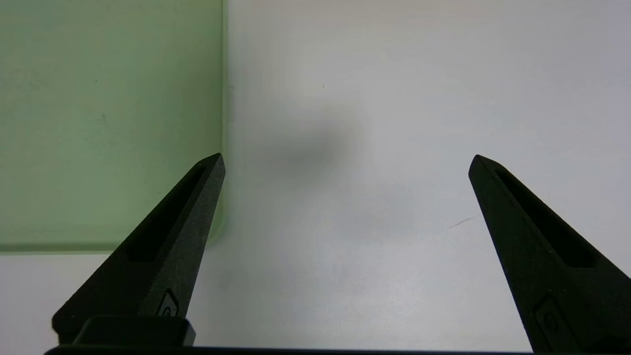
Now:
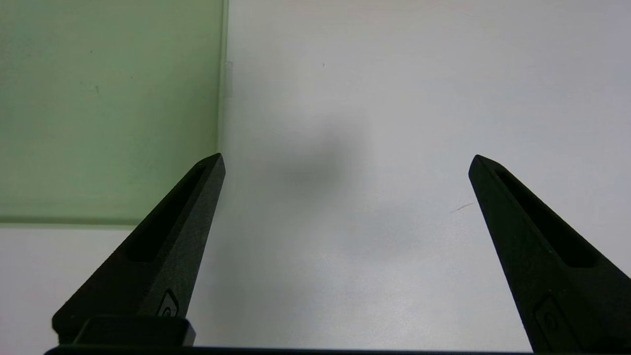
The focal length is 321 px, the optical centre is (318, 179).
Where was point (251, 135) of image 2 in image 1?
[255, 158]
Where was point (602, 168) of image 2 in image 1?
[599, 179]
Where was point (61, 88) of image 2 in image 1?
[69, 117]
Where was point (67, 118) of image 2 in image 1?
[77, 147]
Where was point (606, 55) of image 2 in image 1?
[604, 66]
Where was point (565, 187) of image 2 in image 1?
[562, 199]
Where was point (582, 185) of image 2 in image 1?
[579, 197]
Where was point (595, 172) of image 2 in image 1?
[592, 184]
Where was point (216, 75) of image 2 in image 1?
[219, 99]
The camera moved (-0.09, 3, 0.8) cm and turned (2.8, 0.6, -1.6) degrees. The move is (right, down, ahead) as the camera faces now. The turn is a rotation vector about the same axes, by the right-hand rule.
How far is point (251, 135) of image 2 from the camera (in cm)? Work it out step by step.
Same point in image 1: (255, 158)
Lens distortion: small
With the camera's turn undone = (255, 158) rotated by (-2.8, -0.6, 1.6) degrees = (252, 172)
Shift in y = 172 - 135 = 37 px
Pixels from centre = 172 - 179 = -7 px
Depth = (focal length * move down - pixels from centre * move ahead) / shift = (321 * 3 - (-7) * 0.8) / 37 = (963 - (-5.6)) / 37 = 968.6 / 37 = 26.2 cm
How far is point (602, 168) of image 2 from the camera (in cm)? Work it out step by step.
Same point in image 1: (599, 179)
Lens distortion: small
With the camera's turn undone = (599, 179) rotated by (-2.8, -0.6, 1.6) degrees = (593, 202)
Shift in y = 202 - 168 = 34 px
Pixels from centre = 202 - 179 = 23 px
Depth = (focal length * move down - pixels from centre * move ahead) / shift = (321 * 3 - 23 * 0.8) / 34 = (963 - 18.4) / 34 = 944.6 / 34 = 27.8 cm
